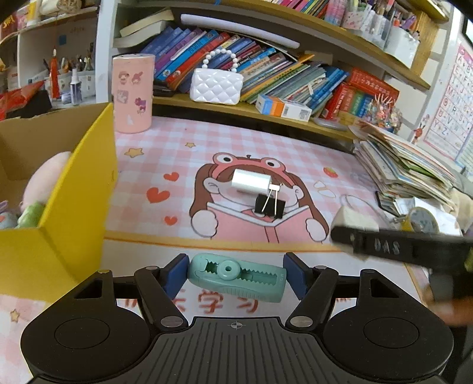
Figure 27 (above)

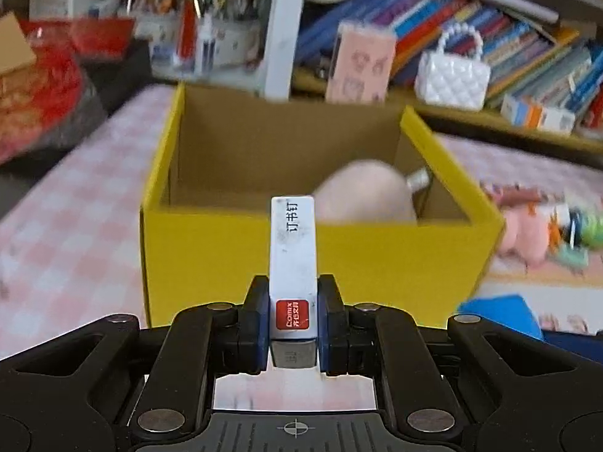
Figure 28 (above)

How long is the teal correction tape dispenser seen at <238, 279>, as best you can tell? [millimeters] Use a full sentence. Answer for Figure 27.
The object referred to as the teal correction tape dispenser seen at <238, 279> is roughly 58 mm long.
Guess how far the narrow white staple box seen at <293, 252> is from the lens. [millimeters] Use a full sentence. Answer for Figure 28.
The narrow white staple box seen at <293, 252> is at a depth of 138 mm.
